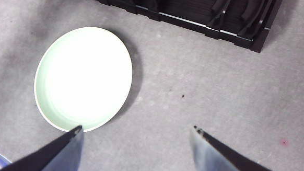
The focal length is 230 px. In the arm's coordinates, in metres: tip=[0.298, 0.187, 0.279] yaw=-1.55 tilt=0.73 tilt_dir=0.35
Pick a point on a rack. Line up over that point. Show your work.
Rack: pixel (199, 3)
Going straight down, the gripper lands at: (185, 151)
Gap right in the picture ≈ 0.039 m
Gap up in the picture ≈ 0.252 m
Picture right, in the arm's axes = (cos(yaw), sin(yaw)) = (cos(-1.55), sin(-1.55)) = (0.021, -1.000)
Picture up, in the arm's axes = (-sin(yaw), cos(yaw)) = (1.000, 0.021)
Move = gap right * picture right + gap up * picture up = 0.039 * (0.021, -1.000) + 0.252 * (1.000, 0.021) = (0.253, -0.034) m
Goal = tip + move = (0.298, 0.187) + (0.253, -0.034) = (0.551, 0.153) m
Length of the move = sqrt(0.253^2 + (-0.034)^2) = 0.255 m
Lined up before the move (within 0.02 m)? 0.255 >= 0.02, so no
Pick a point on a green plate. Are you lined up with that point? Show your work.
Green plate: pixel (83, 78)
Going straight down, the gripper lands at: (185, 151)
Gap right in the picture ≈ -0.188 m
Gap up in the picture ≈ 0.135 m
Picture right, in the arm's axes = (cos(yaw), sin(yaw)) = (cos(-1.55), sin(-1.55)) = (0.021, -1.000)
Picture up, in the arm's axes = (-sin(yaw), cos(yaw)) = (1.000, 0.021)
Move = gap right * picture right + gap up * picture up = -0.188 * (0.021, -1.000) + 0.135 * (1.000, 0.021) = (0.131, 0.191) m
Goal = tip + move = (0.298, 0.187) + (0.131, 0.191) = (0.429, 0.378) m
Length of the move = sqrt(0.131^2 + 0.191^2) = 0.232 m
Lined up (within 0.02 m)? 0.232 >= 0.02, so no
